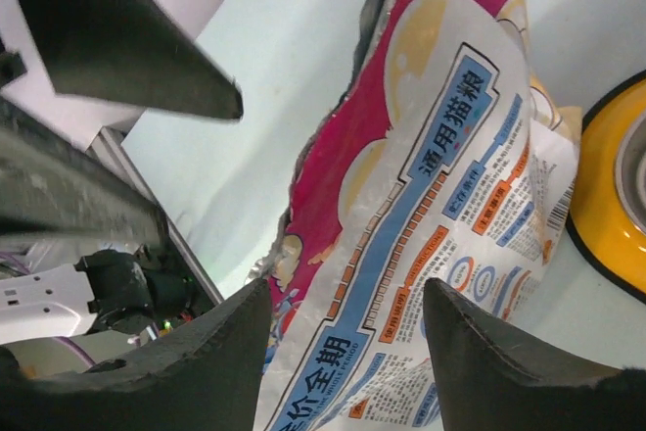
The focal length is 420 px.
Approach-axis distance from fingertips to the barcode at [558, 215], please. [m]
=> 0.121
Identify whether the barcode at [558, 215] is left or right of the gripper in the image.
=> right
